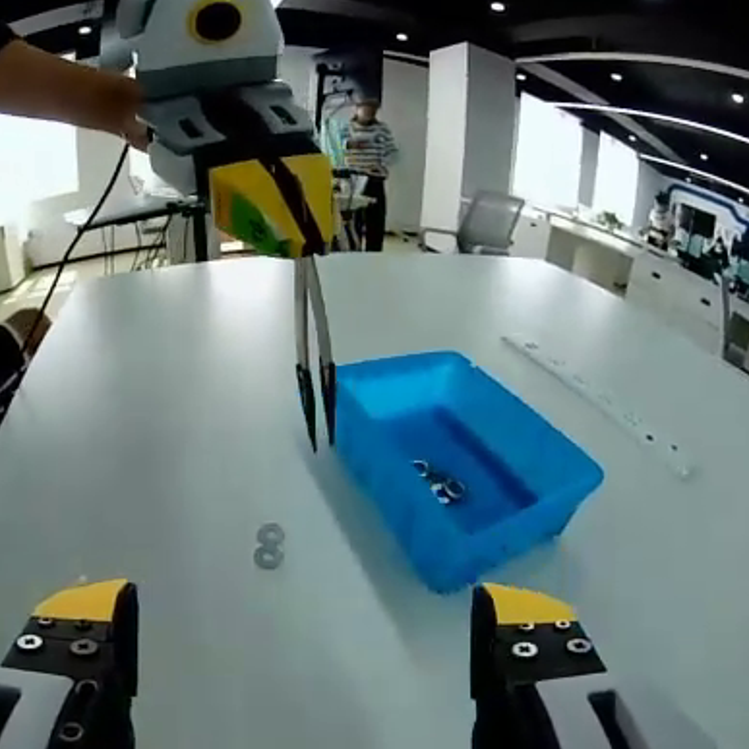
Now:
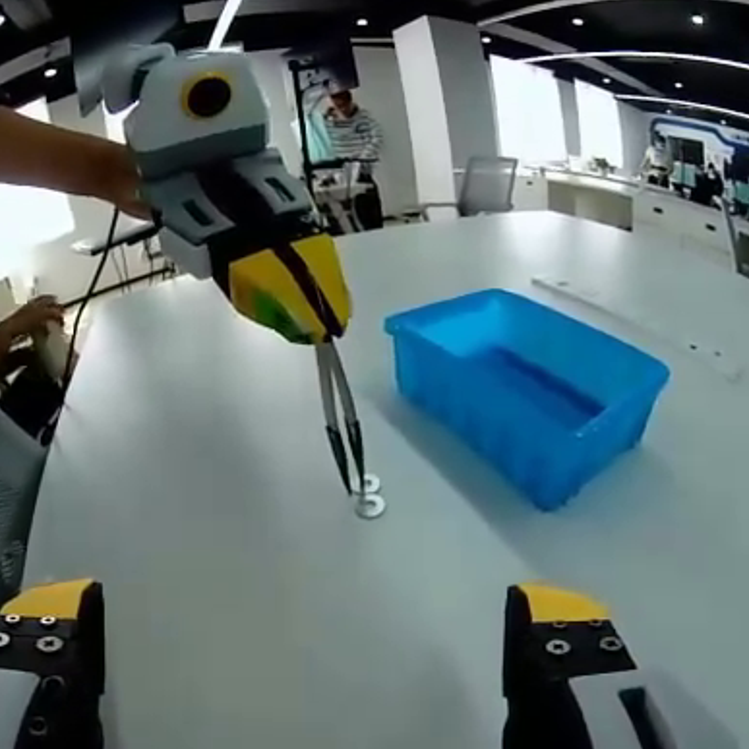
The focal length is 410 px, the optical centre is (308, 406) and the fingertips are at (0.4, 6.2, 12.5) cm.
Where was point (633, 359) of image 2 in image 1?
[570, 455]
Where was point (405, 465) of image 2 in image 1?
[312, 520]
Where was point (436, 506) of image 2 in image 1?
[332, 567]
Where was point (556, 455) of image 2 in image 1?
[458, 542]
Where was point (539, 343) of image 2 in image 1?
[482, 415]
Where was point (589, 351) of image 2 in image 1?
[528, 436]
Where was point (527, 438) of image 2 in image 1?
[431, 521]
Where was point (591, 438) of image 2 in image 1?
[500, 531]
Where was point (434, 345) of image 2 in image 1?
[363, 408]
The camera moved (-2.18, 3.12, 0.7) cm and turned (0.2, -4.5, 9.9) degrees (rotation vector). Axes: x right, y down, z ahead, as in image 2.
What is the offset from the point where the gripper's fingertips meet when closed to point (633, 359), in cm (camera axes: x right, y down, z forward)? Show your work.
Same point in image 1: (570, 455)
Lens distortion: too large to triangulate
Depth by eye ~ 20.0 cm
Right of the camera ~ 20.8 cm
Down from the camera ~ -3.0 cm
Offset = (right, down, depth) - fingertips = (20.8, -3.0, 20.0) - (0.4, 6.2, 12.5) = (20.4, -9.2, 7.5) cm
Between the fingers? no
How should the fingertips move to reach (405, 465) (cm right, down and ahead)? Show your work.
Same point in image 1: (312, 520)
Lens distortion: small
Without the rotation = (312, 520) rotated by (-0.2, 4.5, -9.9) degrees = (364, 517)
Disparity in y = 517 - 465 = 52 px
Pixels from centre = 517 - 406 = 111 px
Depth = (focal length * move down - pixels from centre * move ahead) / disparity = (410 * 3.12 - 111 * 0.7) / 52 = (1279.2 - 77.7) / 52 = 1201.5 / 52 = 23.1 cm
Right of the camera ~ 5.6 cm
Down from the camera ~ 3.4 cm
Offset = (right, down, depth) - fingertips = (5.6, 3.4, 23.1) - (0.4, 6.2, 12.5) = (5.2, -2.8, 10.6) cm
Between the fingers? no
